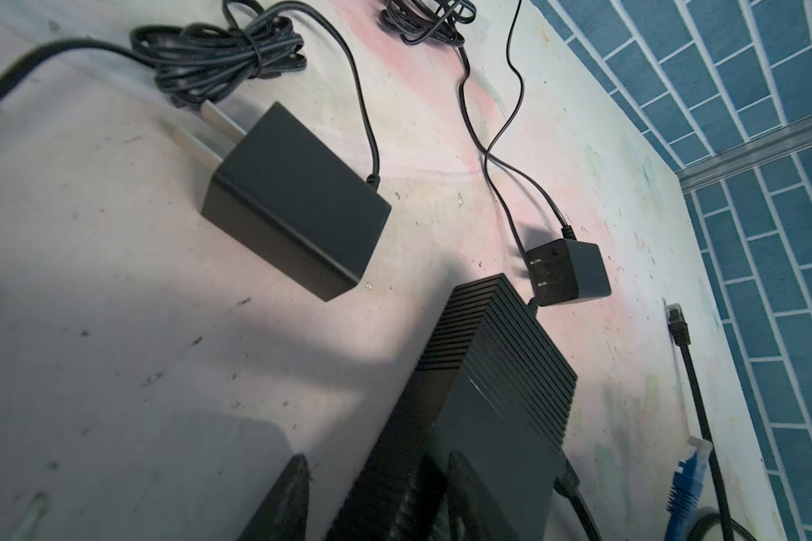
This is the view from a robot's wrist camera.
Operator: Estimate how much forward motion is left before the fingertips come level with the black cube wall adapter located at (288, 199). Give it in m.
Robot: I'd say 0.030 m.
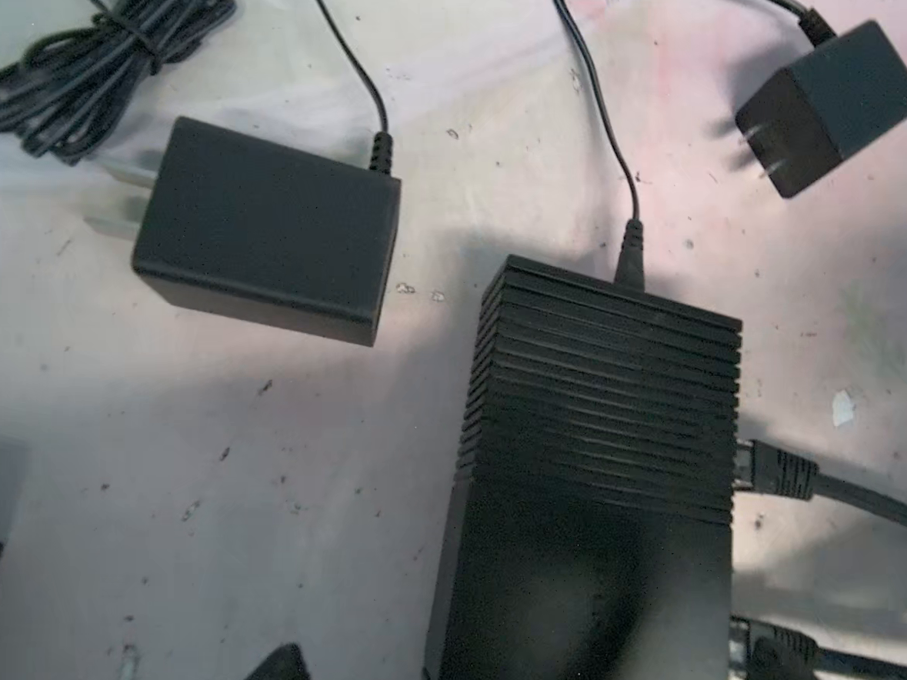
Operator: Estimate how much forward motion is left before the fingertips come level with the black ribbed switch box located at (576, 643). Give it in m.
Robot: I'd say 0.013 m.
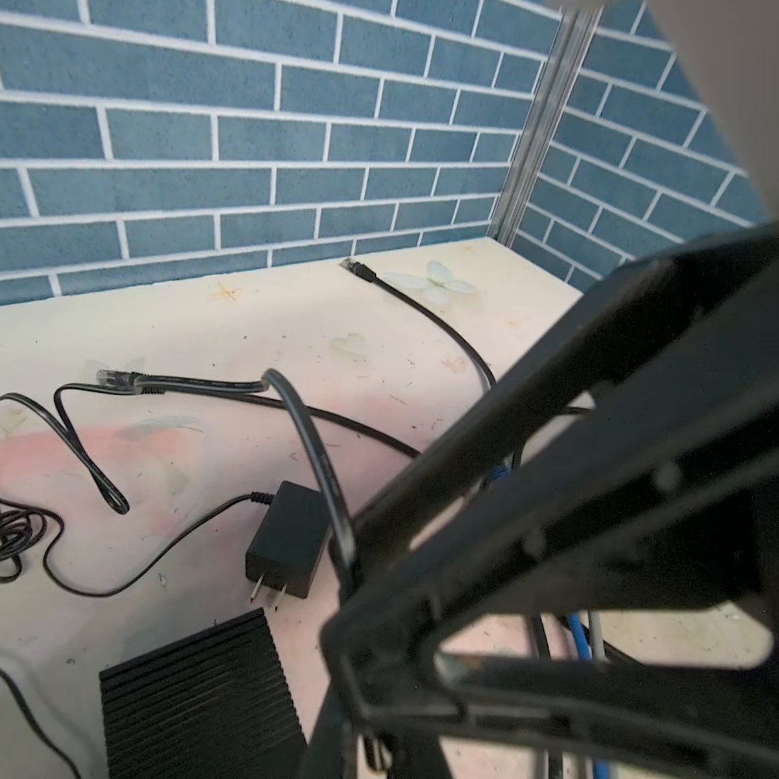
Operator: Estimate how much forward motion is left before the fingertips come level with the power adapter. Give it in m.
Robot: I'd say 0.117 m.
